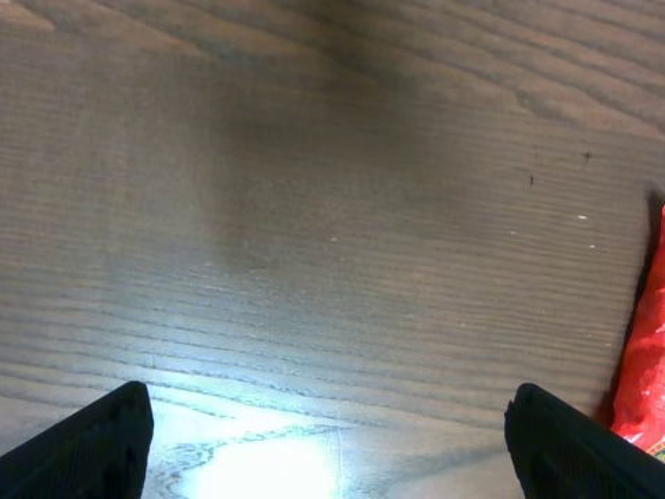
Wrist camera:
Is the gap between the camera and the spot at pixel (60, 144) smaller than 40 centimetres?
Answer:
Yep
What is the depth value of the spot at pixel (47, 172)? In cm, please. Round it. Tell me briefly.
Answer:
21 centimetres.
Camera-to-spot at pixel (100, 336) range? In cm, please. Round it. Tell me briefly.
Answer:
Looks like 22 centimetres.
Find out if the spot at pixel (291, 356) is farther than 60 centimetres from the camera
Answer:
Nope
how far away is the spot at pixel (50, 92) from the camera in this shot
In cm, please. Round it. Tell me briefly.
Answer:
Approximately 21 centimetres.
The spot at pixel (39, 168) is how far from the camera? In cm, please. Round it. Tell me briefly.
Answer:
About 21 centimetres.
